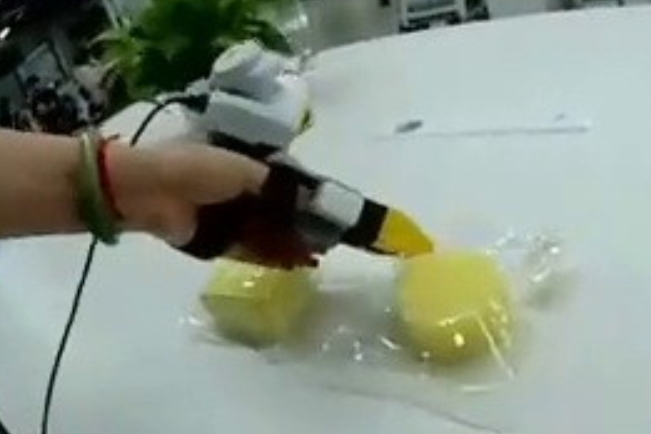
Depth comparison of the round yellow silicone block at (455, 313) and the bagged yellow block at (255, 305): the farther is the bagged yellow block.
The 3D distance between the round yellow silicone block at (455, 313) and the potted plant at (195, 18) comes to 78 centimeters.
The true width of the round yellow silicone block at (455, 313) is 7 centimeters.
